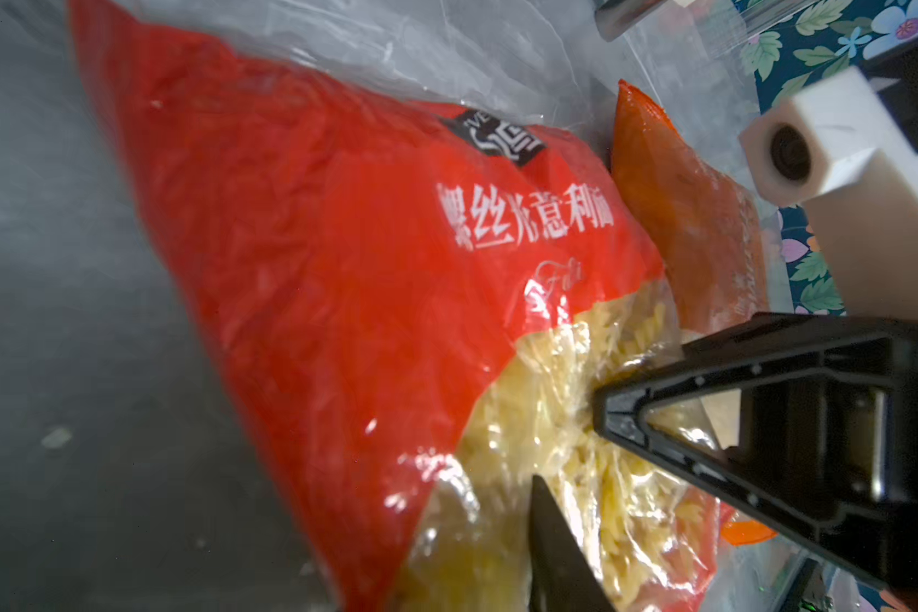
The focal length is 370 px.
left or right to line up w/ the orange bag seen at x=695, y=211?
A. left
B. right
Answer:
B.
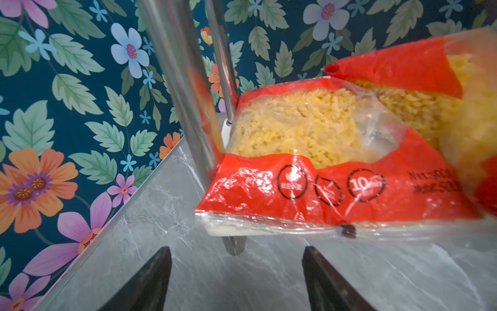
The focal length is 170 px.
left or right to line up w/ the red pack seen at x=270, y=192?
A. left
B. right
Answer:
B.
